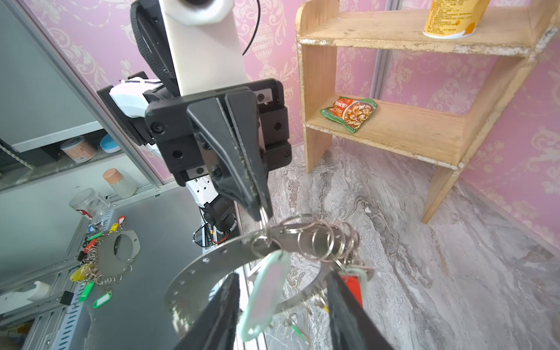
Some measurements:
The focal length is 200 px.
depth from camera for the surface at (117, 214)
75.0 cm

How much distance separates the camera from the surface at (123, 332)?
48.7 cm

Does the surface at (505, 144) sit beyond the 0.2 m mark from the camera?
yes

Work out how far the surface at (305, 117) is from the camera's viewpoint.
58.8 cm

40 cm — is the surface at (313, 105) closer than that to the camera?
no

